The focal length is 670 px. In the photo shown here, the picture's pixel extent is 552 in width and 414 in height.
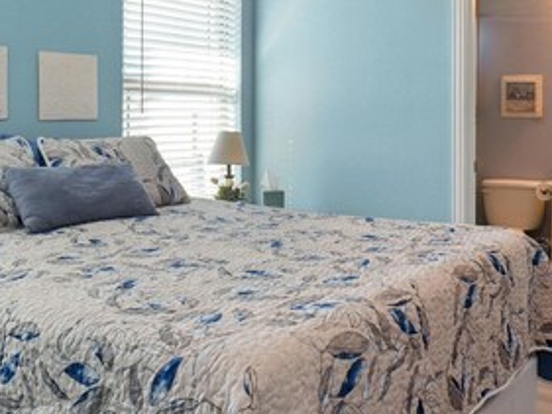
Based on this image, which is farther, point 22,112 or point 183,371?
point 22,112

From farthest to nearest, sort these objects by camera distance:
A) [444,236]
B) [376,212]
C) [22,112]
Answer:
[376,212], [22,112], [444,236]

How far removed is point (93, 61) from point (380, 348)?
103 inches

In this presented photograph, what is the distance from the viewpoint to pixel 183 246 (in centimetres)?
234

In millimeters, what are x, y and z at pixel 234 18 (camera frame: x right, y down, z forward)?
(-271, -1265, 4437)

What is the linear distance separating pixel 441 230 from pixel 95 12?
2213 millimetres

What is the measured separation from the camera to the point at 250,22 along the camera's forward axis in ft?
14.8

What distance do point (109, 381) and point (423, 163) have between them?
278 cm

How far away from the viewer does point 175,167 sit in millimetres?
4211

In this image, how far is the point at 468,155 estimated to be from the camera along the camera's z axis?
374 cm

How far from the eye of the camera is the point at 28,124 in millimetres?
3356

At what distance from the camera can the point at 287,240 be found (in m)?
2.39

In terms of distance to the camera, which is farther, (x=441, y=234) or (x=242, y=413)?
(x=441, y=234)

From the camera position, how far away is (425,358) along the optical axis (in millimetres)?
1718

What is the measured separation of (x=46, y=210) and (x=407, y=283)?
1496 mm

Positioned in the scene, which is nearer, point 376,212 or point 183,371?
point 183,371

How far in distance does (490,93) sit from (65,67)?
10.9ft

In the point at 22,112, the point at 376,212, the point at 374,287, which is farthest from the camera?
the point at 376,212

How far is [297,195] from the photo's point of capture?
14.7 ft

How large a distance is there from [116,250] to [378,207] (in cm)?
214

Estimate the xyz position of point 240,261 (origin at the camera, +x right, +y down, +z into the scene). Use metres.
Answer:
(-0.10, 0.16, 2.07)

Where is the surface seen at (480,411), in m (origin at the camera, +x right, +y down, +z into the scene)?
(0.63, 0.62, 2.08)

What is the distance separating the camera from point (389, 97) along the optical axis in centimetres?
396
